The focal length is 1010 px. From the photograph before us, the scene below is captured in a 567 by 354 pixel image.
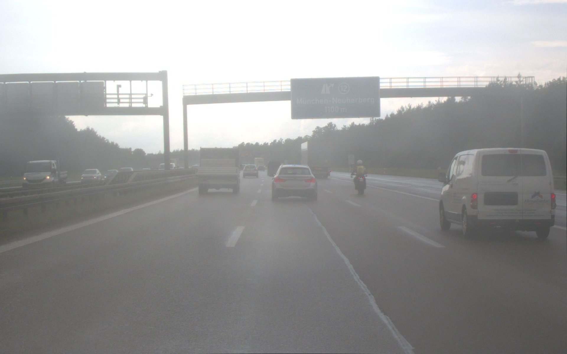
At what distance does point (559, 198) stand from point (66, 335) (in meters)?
12.0

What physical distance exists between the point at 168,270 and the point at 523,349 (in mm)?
6894

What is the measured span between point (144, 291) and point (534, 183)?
30.2 feet

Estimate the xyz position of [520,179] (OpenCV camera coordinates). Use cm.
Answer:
(437, 11, 1852)

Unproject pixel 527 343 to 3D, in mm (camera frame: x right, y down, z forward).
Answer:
(2052, 1412, 8451)

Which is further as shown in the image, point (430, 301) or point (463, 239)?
point (463, 239)

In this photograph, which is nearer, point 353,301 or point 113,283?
point 353,301

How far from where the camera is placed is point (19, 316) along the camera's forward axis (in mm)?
9898

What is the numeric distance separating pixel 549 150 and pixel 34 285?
1031 centimetres

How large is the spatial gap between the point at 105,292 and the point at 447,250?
8630mm

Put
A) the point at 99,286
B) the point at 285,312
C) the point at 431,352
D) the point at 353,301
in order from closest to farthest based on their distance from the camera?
the point at 431,352
the point at 285,312
the point at 353,301
the point at 99,286

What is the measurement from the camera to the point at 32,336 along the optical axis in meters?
8.75

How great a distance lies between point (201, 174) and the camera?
4870 cm

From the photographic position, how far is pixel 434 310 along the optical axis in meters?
10.4

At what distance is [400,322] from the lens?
9.60 meters

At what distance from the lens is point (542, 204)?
1857cm

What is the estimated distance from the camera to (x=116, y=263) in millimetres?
15020

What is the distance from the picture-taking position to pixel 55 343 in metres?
8.40

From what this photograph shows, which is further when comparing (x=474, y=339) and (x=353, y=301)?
(x=353, y=301)

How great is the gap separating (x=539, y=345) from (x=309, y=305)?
276cm

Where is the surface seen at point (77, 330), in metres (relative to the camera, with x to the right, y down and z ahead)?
(-1.85, 1.41, 9.17)

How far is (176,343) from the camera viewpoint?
8.43 metres

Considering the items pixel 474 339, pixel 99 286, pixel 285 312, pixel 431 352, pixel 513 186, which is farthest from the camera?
pixel 513 186
